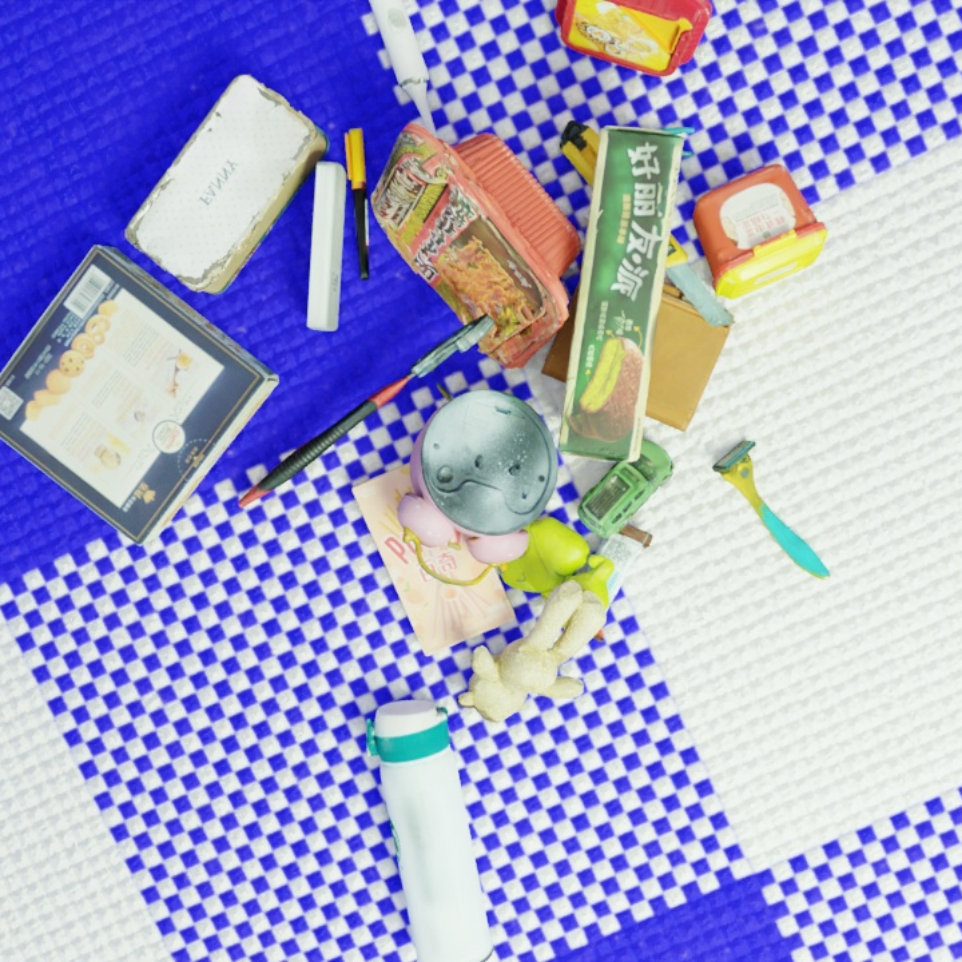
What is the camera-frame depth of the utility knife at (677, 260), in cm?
99.0
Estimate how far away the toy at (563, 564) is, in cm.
101.8
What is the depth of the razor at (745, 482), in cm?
101.7
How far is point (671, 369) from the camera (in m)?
0.993
